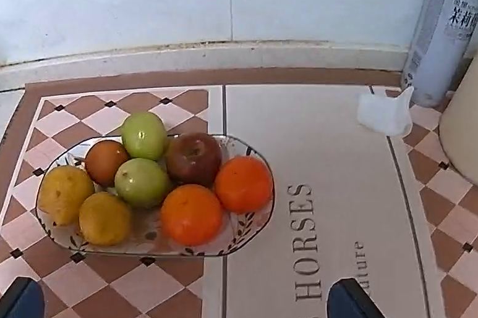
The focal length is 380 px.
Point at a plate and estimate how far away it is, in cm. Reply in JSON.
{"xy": [147, 241], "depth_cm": 40.7}
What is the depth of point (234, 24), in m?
0.506
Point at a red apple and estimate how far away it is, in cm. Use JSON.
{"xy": [192, 157], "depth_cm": 40.2}
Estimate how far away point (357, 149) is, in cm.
45.7
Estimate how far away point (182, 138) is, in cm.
41.4
